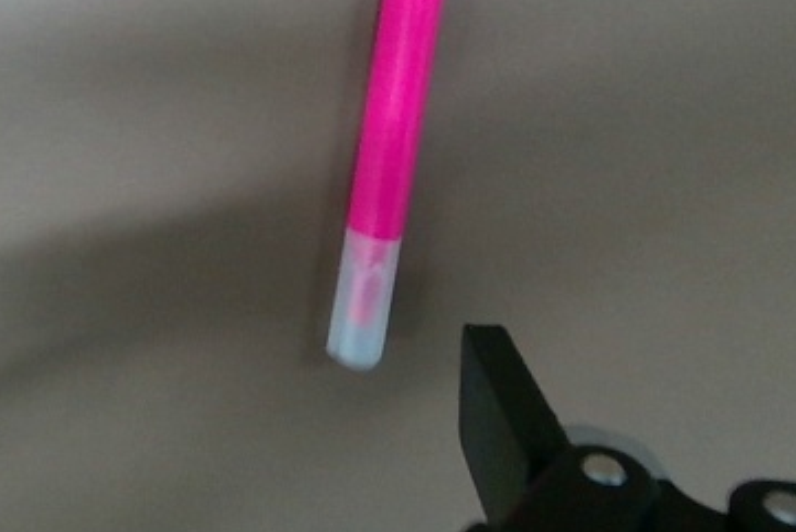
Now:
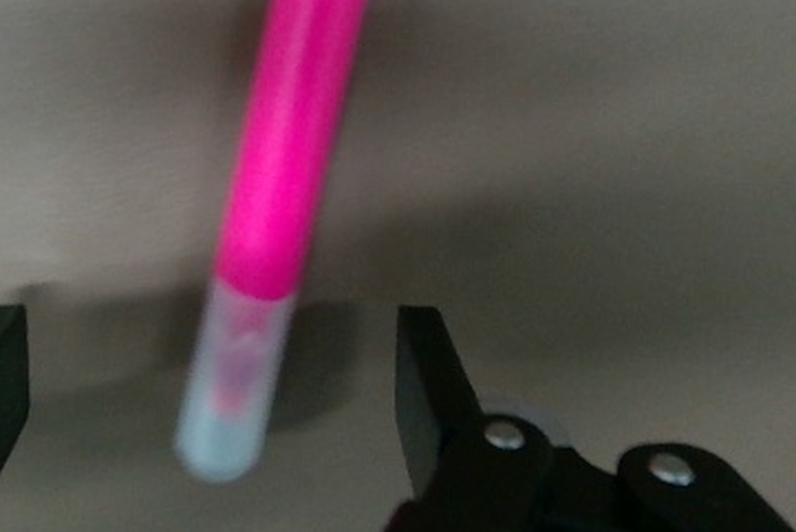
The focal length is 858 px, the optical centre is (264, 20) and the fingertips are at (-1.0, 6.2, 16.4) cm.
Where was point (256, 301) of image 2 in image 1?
[379, 242]
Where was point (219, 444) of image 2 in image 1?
[359, 345]
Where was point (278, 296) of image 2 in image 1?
[394, 238]
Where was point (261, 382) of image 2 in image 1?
[384, 298]
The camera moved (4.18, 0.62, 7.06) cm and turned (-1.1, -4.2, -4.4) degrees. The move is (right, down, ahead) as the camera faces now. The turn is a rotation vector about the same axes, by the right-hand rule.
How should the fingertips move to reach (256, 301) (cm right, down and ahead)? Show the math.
Match in image 1: (379, 242)
Lens distortion: small
Corrected for the turn = (379, 242) rotated by (1.1, 4.2, 4.4) degrees = (426, 238)
Disparity in x = 426 - 256 = 170 px
Pixels from centre = 426 - 264 = 162 px
Depth = (focal length · move right - pixels from centre · move ahead) / disparity = (858 · 4.18 - 162 · 7.06) / 170 = (3586.44 - 1143.72) / 170 = 2442.72 / 170 = 14.4 cm
Right of the camera = (x - centre x) · depth / focal length = (256 - 264) · 14.4 / 858 = -0.1 cm
Down from the camera = (y - centre y) · depth / focal length = (301 - 20) · 14.4 / 858 = 4.7 cm
Offset = (right, down, depth) - fingertips = (-0.1, 4.7, 14.4) - (-1.0, 6.2, 16.4) = (0.9, -1.5, -2.0) cm
Between the fingers? maybe
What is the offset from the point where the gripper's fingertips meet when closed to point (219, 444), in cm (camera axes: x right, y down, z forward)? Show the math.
Match in image 1: (359, 345)
Lens distortion: small
Corrected for the turn = (359, 345) rotated by (1.1, 4.2, 4.4) degrees = (398, 338)
Disparity in x = 398 - 219 = 179 px
Pixels from centre = 398 - 264 = 134 px
Depth = (focal length · move right - pixels from centre · move ahead) / disparity = (858 · 4.18 - 134 · 7.06) / 179 = (3586.44 - 946.04) / 179 = 2640.4 / 179 = 14.8 cm
Right of the camera = (x - centre x) · depth / focal length = (219 - 264) · 14.8 / 858 = -0.8 cm
Down from the camera = (y - centre y) · depth / focal length = (444 - 20) · 14.8 / 858 = 7.3 cm
Offset = (right, down, depth) - fingertips = (-0.8, 7.3, 14.8) - (-1.0, 6.2, 16.4) = (0.2, 1.1, -1.6) cm
Between the fingers? yes
